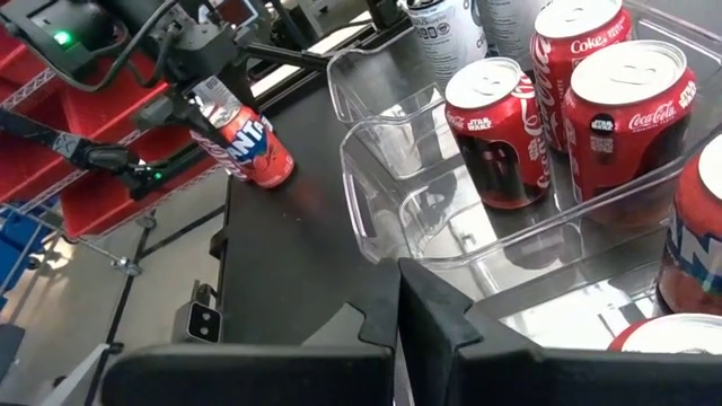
Input: Is the red can seen at (492, 113) closer to the image's right edge than to its left edge?
Output: yes
Input: Dragging the red can seen at (492, 113) to the right in the image: toward the centre or away from the centre?
Output: away from the centre
